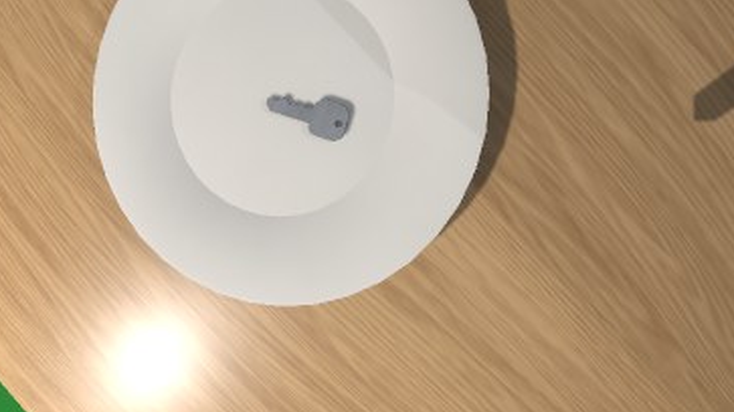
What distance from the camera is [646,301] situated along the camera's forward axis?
0.28 meters

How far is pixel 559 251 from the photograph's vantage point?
0.926 feet

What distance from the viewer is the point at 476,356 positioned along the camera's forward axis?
300 millimetres

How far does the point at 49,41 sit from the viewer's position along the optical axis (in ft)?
1.00

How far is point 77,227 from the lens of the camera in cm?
32.5

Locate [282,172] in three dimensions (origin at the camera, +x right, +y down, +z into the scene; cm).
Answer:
(-4.4, -1.7, 29.3)

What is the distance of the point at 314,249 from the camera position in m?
0.29

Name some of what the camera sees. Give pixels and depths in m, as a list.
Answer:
- plate [302,41]: 0.279 m
- key [316,116]: 0.282 m

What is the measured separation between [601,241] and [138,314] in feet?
0.89

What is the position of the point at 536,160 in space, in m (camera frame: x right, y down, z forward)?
(0.085, -0.023, 0.275)

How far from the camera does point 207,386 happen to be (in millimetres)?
331

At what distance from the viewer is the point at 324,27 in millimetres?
276

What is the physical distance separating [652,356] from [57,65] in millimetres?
390
